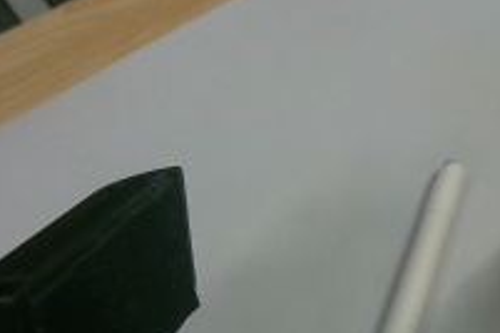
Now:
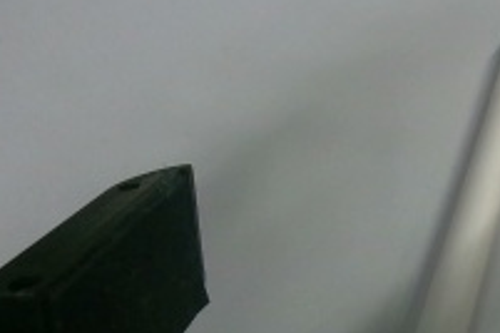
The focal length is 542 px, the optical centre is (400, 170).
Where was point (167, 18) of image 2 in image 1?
[189, 169]
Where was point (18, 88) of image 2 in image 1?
hidden
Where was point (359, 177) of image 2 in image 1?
[323, 278]
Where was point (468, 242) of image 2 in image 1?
[402, 323]
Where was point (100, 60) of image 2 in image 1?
hidden
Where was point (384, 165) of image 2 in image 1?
[342, 268]
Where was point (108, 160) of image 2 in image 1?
hidden
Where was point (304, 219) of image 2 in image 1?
[282, 311]
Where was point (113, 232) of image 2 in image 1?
on the gripper
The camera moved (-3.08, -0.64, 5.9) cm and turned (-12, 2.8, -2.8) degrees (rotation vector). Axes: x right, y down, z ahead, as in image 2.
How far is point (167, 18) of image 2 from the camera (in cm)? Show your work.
Same point in image 1: (189, 169)
Lens distortion: small
Without the rotation = (189, 169) rotated by (12, -2.8, 2.8) degrees = (155, 41)
Shift in y = 41 - 18 = 23 px
Pixels from centre = 41 - 170 = -129 px
Depth = (focal length * move down - pixels from centre * move ahead) / shift = (542 * (-0.64) - (-129) * 5.9) / 23 = (-346.88 - (-761.1)) / 23 = 414.22 / 23 = 18.0 cm
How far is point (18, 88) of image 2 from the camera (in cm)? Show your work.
Same point in image 1: hidden, so can't triangulate
Depth by eye ≈ 16.6 cm
